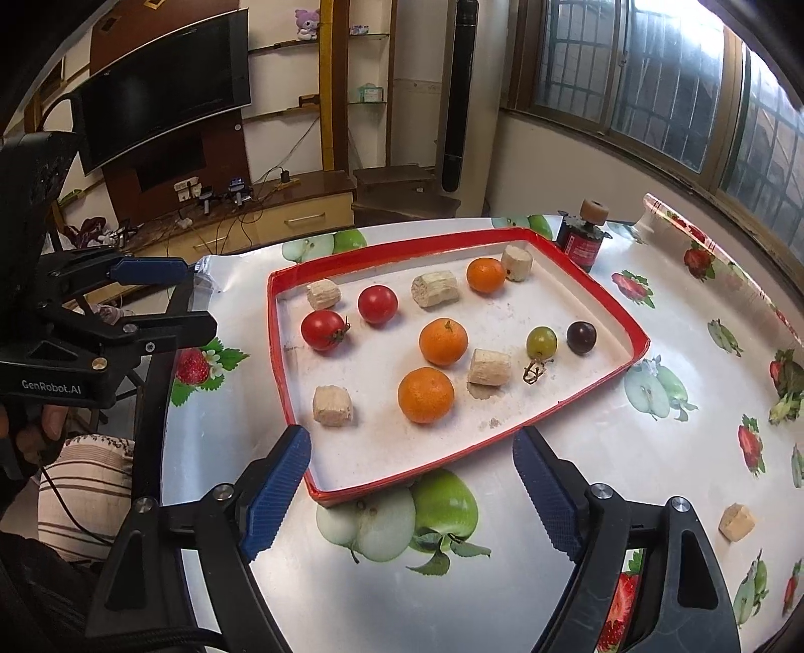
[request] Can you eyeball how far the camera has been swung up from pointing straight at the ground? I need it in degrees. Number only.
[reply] 44
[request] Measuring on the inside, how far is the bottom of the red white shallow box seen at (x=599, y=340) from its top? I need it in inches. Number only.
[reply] 1.1
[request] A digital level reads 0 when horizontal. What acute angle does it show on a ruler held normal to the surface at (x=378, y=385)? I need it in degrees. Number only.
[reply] 88
